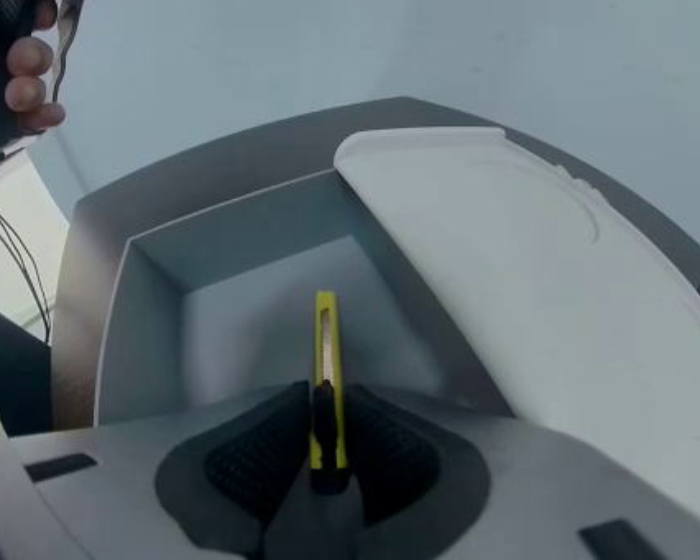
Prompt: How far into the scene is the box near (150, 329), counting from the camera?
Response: The distance between the camera and the box near (150, 329) comes out to 4.3 inches.

